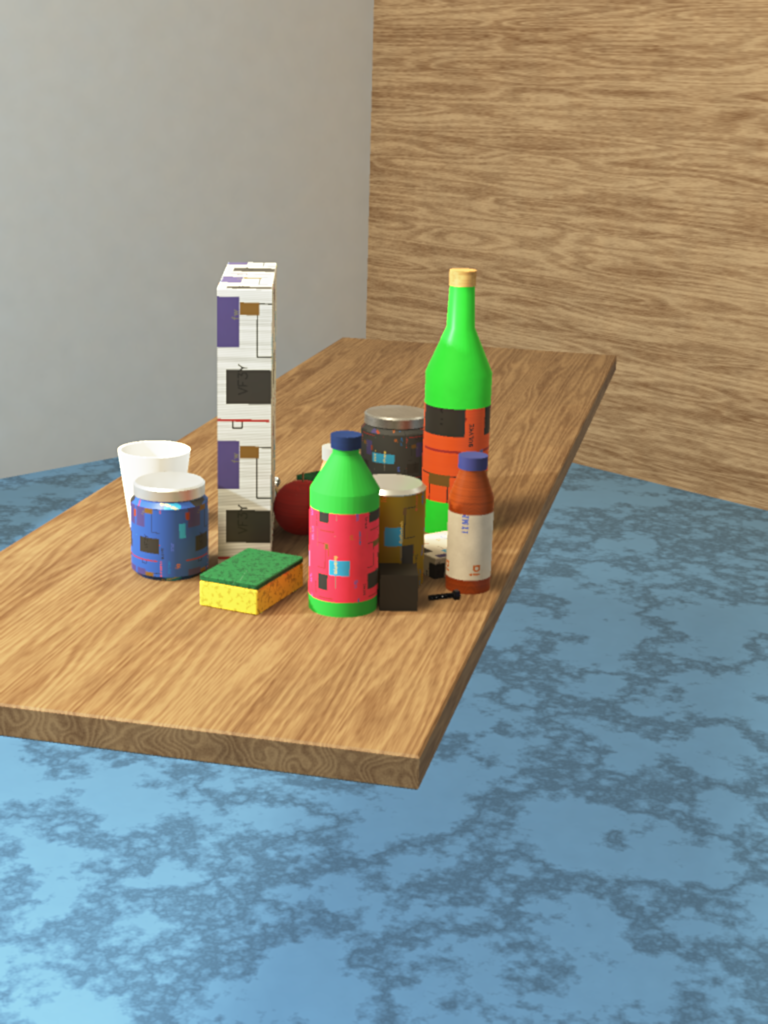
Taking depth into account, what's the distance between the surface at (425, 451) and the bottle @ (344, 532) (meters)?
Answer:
It's about 0.31 m.
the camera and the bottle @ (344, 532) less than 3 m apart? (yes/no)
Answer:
yes
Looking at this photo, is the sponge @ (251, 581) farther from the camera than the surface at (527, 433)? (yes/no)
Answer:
no
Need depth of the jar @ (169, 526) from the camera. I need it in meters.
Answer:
Estimated at 1.55 m.
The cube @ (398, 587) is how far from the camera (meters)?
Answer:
1.49 m or so.
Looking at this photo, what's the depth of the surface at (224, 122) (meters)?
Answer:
Its depth is about 5.51 m.
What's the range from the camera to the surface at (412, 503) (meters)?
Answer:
Somewhere near 1.53 m.
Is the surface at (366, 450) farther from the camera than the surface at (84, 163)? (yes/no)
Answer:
no
